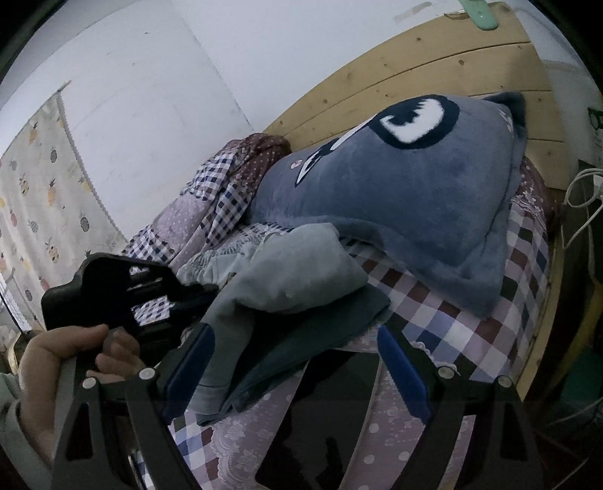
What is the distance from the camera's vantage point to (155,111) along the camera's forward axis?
103.0cm

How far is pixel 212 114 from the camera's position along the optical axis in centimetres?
119.8

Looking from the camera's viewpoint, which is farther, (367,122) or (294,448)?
(367,122)

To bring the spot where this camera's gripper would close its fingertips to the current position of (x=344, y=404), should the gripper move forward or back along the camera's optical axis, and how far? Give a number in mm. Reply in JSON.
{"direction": "forward", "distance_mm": 55}

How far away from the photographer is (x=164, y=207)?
1221mm

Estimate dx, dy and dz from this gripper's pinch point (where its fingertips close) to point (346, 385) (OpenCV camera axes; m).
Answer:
(0.047, 0.083, 0.071)

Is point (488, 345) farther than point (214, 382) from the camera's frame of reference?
No

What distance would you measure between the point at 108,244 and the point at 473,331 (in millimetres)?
1655

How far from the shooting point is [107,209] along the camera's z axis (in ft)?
3.446

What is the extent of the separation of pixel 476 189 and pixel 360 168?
0.526 ft

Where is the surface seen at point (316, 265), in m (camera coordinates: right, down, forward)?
(0.018, 0.004, 0.228)

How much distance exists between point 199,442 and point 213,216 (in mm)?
851

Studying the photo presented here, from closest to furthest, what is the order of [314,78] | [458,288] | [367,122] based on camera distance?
[458,288] < [367,122] < [314,78]

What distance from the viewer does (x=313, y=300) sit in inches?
9.39

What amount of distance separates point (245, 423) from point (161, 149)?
4.872ft

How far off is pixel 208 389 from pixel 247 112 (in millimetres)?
1514

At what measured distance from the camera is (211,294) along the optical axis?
0.785 feet

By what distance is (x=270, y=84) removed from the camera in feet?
2.907

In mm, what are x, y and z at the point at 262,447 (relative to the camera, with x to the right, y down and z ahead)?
(-34, 179, 170)

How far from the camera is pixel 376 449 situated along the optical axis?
138mm

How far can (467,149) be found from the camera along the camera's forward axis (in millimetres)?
187

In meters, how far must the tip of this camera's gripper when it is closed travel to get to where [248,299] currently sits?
0.089

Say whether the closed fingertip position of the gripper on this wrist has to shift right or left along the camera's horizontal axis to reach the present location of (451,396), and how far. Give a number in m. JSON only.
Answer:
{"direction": "right", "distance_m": 0.050}

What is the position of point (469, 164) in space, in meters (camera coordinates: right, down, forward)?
(0.188, -0.107, 0.187)

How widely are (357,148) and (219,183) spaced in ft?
2.422

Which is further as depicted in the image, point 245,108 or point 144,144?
point 245,108

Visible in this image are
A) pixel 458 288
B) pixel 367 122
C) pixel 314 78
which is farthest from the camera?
pixel 314 78
